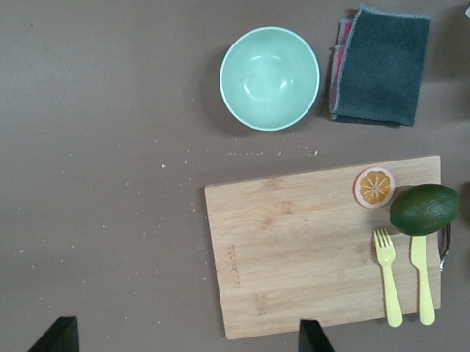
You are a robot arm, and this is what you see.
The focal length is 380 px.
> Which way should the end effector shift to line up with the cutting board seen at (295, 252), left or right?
Right.
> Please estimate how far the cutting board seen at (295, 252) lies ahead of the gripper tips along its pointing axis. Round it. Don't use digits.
Thirty-six centimetres.
